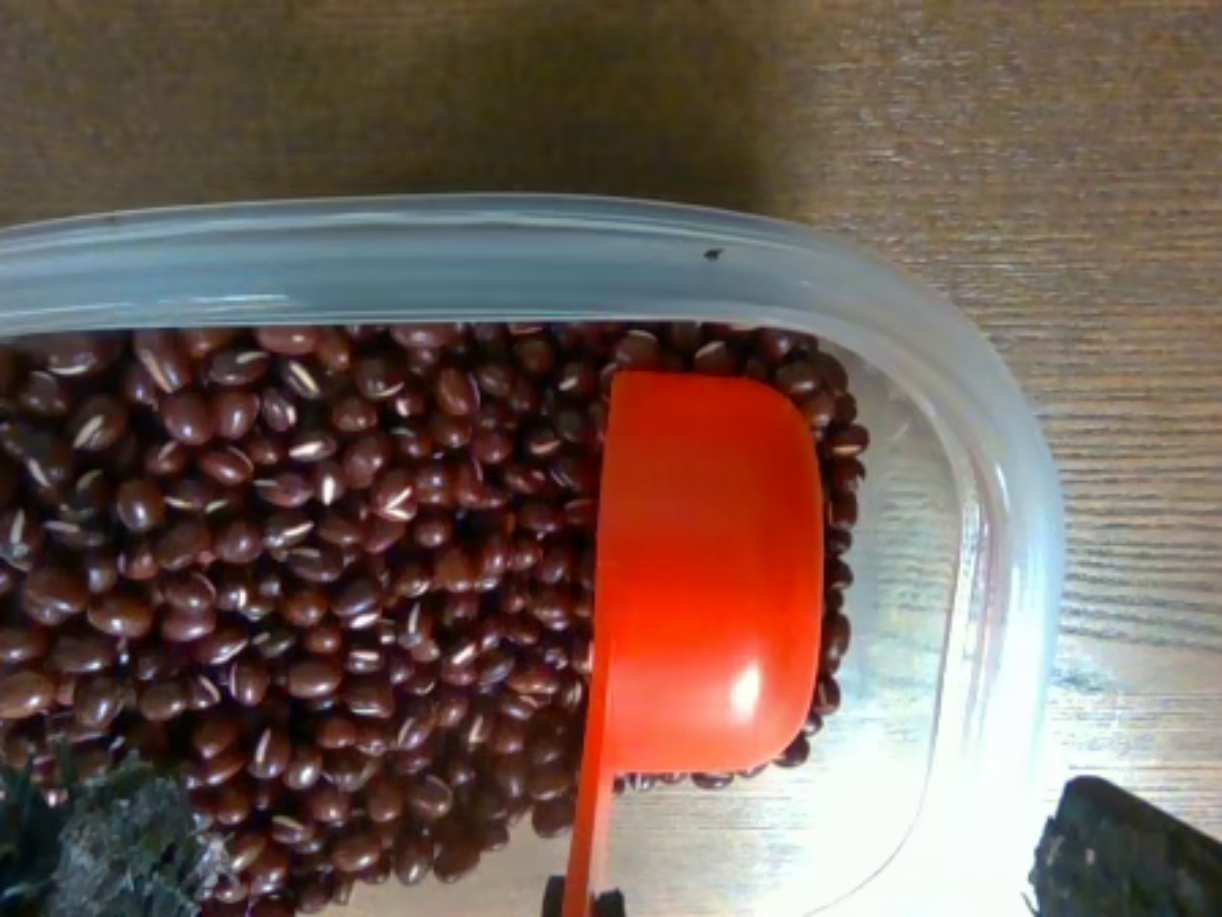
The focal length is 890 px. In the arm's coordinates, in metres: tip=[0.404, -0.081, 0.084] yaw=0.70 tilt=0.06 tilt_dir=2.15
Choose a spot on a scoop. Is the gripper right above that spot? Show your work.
Scoop: pixel (707, 519)
Where the gripper would land: (629, 705)
Error right in the image ≈ 0.010 m
Error up in the image ≈ 0.023 m
Image right, in the arm's axes = (cos(yaw), sin(yaw)) = (cos(0.70), sin(0.70)) = (0.765, 0.644)
Image up, in the arm's axes = (-sin(yaw), cos(yaw)) = (-0.644, 0.765)
Move = error right × image right + error up × image up = 0.010 × (0.765, 0.644) + 0.023 × (-0.644, 0.765) = (-0.007, 0.024) m
New position = tip + move = (0.404, -0.081) + (-0.007, 0.024) = (0.397, -0.057) m
Distance to move = √((-0.007)² + 0.024²) = 0.025 m
Lined up (within 0.02 m)? 0.025 ≥ 0.02, so no
